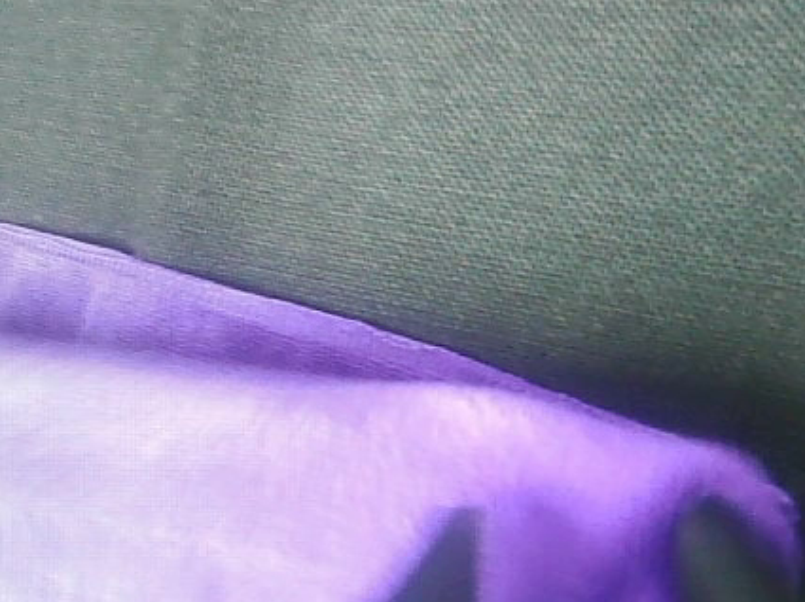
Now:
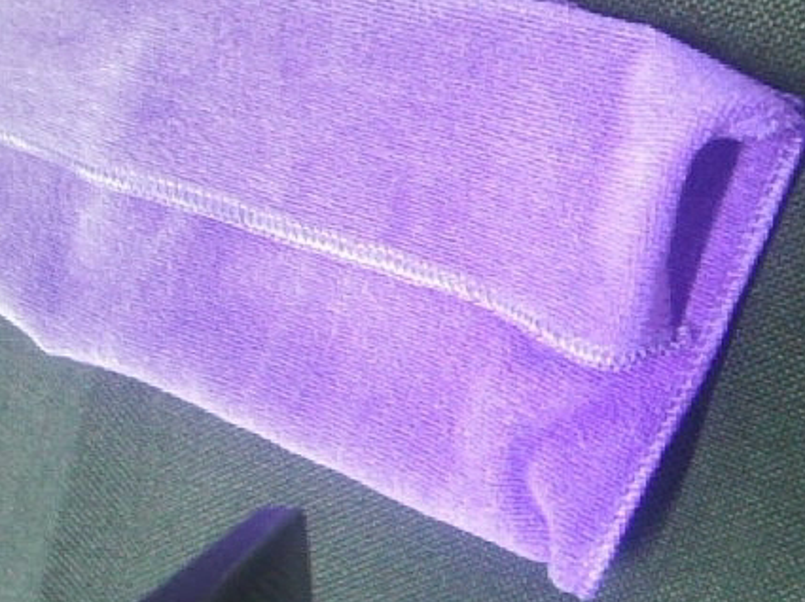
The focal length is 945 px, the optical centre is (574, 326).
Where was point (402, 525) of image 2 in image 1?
out of view
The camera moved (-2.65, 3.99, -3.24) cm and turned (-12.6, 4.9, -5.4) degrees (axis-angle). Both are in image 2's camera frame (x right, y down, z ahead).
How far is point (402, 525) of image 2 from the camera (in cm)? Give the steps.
Match in image 1: out of view, so can't triangulate
Estimated depth ≈ 23.0 cm
